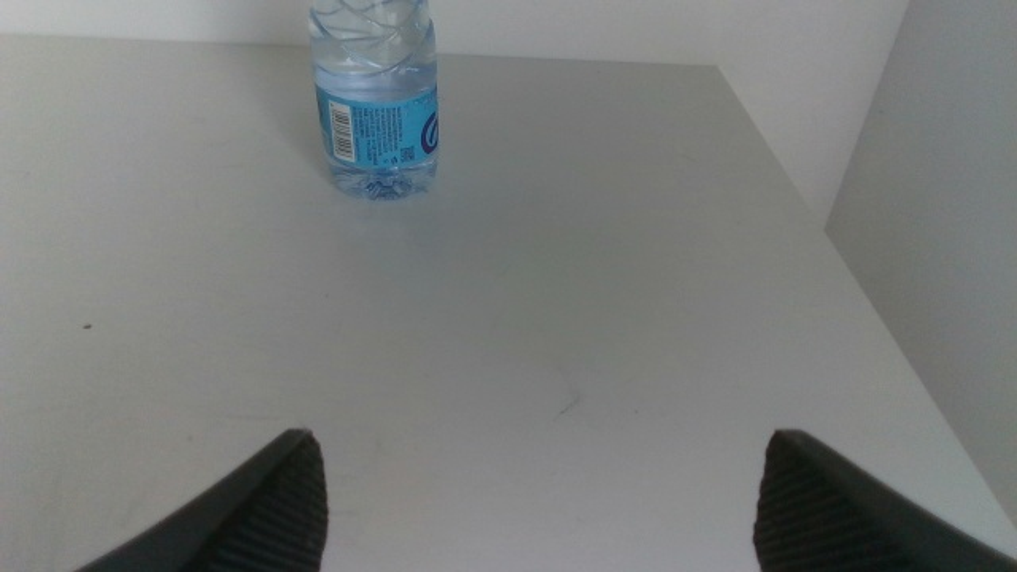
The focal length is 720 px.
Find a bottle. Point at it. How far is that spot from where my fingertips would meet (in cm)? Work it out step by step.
Where the fingertips would meet: at (542, 483), depth ≈ 11.9 cm
Bottle: at (372, 34), depth ≈ 36.5 cm
Ahead = object depth − fingertip depth = 36.5 − 11.9 = 24.6 cm
Right of the fingertips ≈ -7.1 cm
Down from the fingertips ≈ -16.2 cm
Straight-line distance = √(ahead² + right² + down²) = √(24.6² + (-7.1)² + (-16.2)²) = 30.3 cm
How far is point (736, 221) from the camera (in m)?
0.427
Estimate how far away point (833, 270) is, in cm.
39.1
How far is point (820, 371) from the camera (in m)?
0.326
